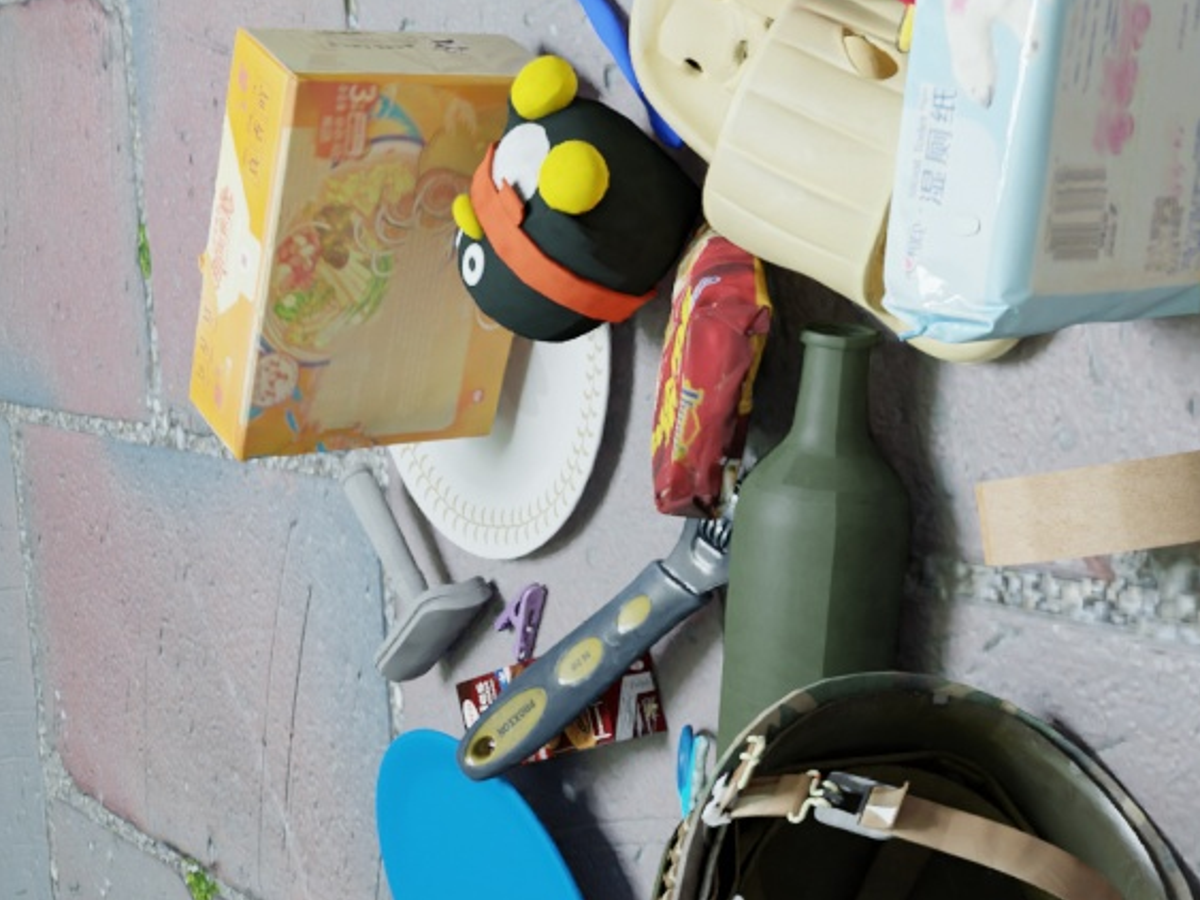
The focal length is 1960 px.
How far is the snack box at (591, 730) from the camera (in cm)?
100.4
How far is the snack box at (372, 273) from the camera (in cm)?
94.3
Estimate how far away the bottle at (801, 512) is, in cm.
78.9
